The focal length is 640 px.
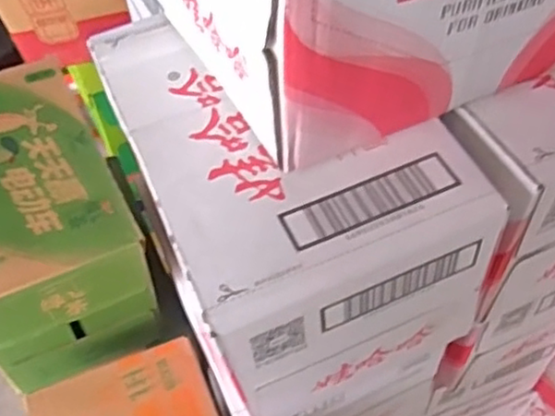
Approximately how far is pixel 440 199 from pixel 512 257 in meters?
0.139

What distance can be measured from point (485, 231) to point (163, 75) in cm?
33.6

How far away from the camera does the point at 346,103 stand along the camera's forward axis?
0.503 meters

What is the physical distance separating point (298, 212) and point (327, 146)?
62 mm

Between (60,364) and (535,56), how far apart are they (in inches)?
23.65

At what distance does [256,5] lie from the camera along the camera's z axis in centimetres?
44.8

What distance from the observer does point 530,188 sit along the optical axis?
20.65 inches

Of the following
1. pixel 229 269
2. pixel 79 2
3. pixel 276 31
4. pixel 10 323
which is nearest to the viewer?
pixel 276 31

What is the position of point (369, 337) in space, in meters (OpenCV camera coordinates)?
(0.083, 0.117, 0.569)

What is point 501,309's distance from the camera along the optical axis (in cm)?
70.4

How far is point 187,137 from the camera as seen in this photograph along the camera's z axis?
0.584 m

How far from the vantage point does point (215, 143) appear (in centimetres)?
57.7

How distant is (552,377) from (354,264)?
26.25 inches

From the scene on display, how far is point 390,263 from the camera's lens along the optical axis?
1.631 feet

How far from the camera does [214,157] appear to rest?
566 millimetres

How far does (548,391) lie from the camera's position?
101.5 cm

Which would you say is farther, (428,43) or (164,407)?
(164,407)

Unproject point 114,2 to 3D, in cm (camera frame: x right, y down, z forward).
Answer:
(-23.8, -29.9, 97.0)

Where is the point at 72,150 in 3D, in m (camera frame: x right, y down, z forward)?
(-0.223, -0.061, 0.713)

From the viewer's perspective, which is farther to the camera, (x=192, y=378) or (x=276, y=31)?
(x=192, y=378)

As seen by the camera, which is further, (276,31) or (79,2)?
(79,2)

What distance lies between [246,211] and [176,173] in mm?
76

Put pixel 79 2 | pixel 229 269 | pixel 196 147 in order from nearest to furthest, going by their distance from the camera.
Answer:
pixel 229 269 → pixel 196 147 → pixel 79 2
